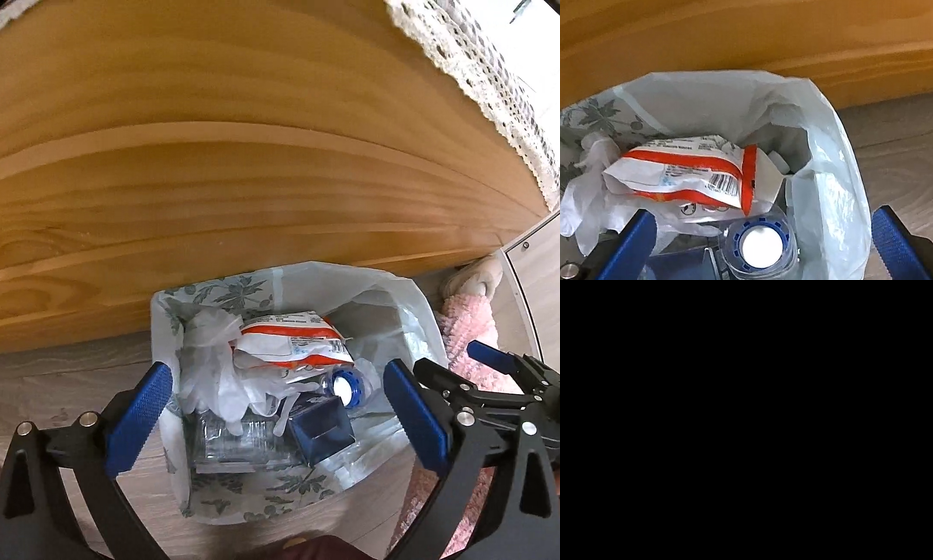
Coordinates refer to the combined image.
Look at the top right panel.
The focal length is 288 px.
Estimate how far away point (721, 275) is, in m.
0.209
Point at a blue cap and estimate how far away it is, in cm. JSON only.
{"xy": [762, 246], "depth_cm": 24.4}
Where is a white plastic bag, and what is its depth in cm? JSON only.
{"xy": [837, 157], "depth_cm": 17.4}
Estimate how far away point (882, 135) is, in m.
0.377
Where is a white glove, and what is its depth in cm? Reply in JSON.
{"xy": [590, 195], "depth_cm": 22.3}
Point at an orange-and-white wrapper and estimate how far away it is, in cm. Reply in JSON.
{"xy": [692, 176], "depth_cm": 22.9}
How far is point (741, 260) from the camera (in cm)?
23.6
